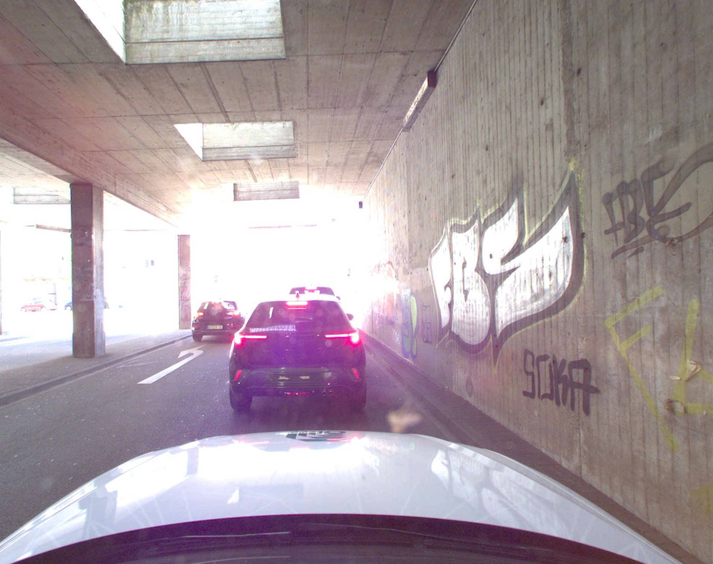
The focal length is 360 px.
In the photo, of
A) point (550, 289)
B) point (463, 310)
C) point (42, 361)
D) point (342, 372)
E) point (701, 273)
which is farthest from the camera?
point (42, 361)

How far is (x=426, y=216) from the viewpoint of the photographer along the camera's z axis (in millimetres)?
6496

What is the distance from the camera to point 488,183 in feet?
14.4

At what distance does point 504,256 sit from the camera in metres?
4.02

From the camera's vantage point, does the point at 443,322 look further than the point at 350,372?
Yes

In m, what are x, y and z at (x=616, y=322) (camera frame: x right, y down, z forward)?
(1.71, 0.27, 2.68)

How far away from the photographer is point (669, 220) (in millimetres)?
2329

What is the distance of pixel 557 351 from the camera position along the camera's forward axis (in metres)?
3.24

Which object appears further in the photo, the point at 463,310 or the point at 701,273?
the point at 463,310

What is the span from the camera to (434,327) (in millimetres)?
6217

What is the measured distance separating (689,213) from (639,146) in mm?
532

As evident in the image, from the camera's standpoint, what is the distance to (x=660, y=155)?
2.39 metres

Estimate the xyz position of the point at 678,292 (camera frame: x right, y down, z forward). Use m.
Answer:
(1.77, 0.06, 2.28)

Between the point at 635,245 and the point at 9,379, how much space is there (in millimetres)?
8493

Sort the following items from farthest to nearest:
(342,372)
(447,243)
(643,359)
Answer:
(447,243) > (342,372) > (643,359)

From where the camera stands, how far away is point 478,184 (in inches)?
182

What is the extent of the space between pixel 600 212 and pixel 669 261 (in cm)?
62

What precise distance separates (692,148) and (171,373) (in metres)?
7.45

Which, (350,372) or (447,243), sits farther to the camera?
(447,243)

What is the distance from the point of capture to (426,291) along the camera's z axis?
6622 mm

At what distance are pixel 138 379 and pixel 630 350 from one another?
6.88 metres

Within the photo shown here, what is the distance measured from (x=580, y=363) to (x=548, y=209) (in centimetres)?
126

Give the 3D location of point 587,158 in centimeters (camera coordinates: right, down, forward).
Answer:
(165, -88, 293)
